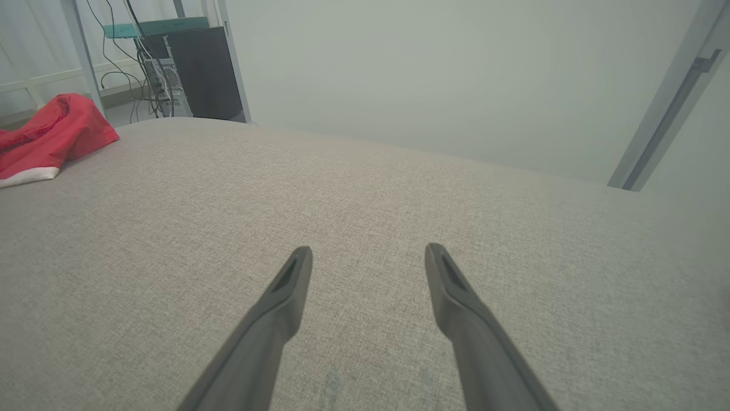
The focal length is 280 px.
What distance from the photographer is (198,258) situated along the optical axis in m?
0.212

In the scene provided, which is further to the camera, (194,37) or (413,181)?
(194,37)

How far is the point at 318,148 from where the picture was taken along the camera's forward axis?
38.2 cm

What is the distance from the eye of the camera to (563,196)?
288 mm

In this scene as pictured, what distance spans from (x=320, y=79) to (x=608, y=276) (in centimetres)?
73.1

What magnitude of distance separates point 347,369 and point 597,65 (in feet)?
2.140

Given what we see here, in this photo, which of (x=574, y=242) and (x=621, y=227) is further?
(x=621, y=227)

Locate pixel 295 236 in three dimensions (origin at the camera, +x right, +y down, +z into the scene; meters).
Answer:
(-0.056, 0.006, 0.228)

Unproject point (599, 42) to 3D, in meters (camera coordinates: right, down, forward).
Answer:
(0.406, -0.324, 0.463)

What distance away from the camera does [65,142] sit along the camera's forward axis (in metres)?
0.336

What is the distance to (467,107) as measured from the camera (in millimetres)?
611

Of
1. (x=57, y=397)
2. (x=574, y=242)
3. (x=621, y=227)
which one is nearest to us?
(x=57, y=397)

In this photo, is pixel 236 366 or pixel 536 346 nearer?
pixel 236 366

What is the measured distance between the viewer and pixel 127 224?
245 millimetres

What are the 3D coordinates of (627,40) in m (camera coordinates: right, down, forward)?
(0.444, -0.319, 0.446)

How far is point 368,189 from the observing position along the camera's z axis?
0.286 m

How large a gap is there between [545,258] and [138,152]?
0.483 metres

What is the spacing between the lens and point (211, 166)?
1.074 feet

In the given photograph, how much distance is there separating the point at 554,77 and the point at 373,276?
577 mm

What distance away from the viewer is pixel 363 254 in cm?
21.1

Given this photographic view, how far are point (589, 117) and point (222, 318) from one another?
0.689 metres

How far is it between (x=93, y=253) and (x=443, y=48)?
0.647 m

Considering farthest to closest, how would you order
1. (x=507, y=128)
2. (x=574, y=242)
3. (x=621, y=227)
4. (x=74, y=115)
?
(x=507, y=128), (x=74, y=115), (x=621, y=227), (x=574, y=242)
